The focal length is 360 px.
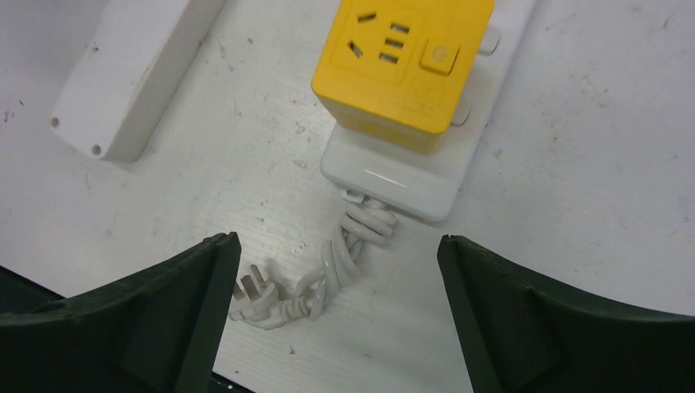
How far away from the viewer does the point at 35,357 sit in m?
0.052

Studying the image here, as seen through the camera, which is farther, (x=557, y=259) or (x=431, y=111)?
(x=557, y=259)

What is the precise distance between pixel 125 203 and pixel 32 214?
80 mm

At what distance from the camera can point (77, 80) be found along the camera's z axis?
8.92 inches

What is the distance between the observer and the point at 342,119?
17.7 cm

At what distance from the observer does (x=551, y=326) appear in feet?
0.230

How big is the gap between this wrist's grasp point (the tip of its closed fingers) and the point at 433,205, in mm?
72

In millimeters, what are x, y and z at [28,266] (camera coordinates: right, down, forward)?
(-240, 54, 267)

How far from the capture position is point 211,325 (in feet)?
0.394

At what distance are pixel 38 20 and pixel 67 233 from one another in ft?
0.536

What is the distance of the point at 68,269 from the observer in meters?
0.262

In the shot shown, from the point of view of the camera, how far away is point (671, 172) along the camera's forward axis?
8.06 inches

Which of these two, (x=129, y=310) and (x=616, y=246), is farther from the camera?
(x=616, y=246)

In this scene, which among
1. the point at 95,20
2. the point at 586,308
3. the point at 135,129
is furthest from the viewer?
the point at 95,20

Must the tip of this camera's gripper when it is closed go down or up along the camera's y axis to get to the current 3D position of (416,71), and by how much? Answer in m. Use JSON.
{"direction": "up", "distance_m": 0.066}

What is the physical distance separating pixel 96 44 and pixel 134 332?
226 mm

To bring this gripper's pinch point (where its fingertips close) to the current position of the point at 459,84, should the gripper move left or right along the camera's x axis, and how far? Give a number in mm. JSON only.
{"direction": "right", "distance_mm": 47}

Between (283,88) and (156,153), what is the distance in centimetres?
10.2

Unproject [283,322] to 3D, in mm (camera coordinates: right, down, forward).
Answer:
(-39, 80, 226)

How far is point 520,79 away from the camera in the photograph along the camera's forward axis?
217mm

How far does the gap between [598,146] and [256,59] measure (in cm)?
22.3

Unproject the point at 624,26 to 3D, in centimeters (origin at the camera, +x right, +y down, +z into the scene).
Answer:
(16.6, -10.1, 20.9)

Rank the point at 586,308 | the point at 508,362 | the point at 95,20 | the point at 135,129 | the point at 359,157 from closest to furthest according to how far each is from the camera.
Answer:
the point at 586,308, the point at 508,362, the point at 359,157, the point at 135,129, the point at 95,20

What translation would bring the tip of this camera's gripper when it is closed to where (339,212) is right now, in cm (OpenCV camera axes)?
(0.0, -0.7, 8.3)

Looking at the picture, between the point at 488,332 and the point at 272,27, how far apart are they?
226mm

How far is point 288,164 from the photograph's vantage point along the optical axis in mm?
238

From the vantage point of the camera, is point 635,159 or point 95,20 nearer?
point 635,159
